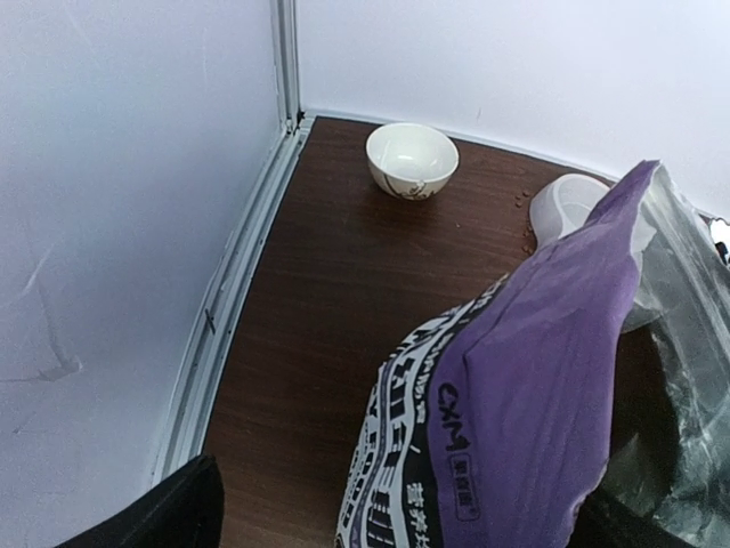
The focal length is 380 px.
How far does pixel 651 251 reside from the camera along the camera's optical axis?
0.381 feet

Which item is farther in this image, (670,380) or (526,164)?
(526,164)

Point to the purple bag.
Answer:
(536, 400)

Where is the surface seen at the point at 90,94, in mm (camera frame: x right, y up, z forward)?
(-191, 128, 187)

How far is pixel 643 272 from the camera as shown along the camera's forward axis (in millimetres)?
121

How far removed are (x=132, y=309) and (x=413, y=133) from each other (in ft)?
1.31

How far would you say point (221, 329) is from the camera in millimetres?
399

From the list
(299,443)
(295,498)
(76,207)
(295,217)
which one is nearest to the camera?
(76,207)

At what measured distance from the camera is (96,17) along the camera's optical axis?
163mm

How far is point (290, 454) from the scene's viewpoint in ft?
1.10

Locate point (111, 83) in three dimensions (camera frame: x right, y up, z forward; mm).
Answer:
(-188, 144, 204)

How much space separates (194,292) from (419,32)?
0.47m

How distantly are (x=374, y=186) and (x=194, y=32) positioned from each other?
304mm

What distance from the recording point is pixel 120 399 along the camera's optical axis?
11.24 inches

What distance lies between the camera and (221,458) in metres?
0.32

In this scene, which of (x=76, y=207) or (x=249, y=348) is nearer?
(x=76, y=207)

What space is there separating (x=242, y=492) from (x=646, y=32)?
2.503 ft

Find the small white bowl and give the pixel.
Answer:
(412,159)

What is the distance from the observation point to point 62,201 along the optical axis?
0.19m
